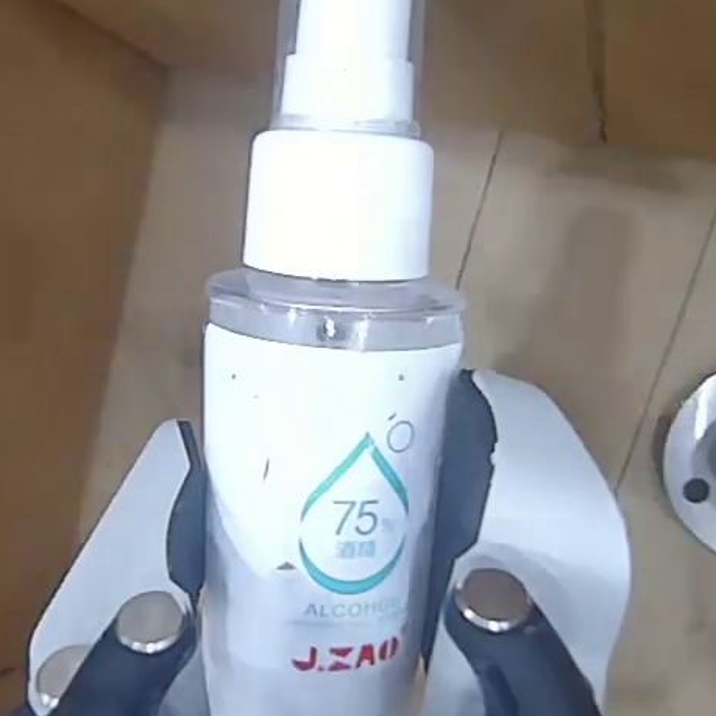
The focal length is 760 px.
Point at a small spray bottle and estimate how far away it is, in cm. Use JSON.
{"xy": [334, 345], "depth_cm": 10.2}
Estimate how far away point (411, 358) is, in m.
0.106
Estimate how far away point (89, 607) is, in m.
0.094
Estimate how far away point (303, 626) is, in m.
0.115
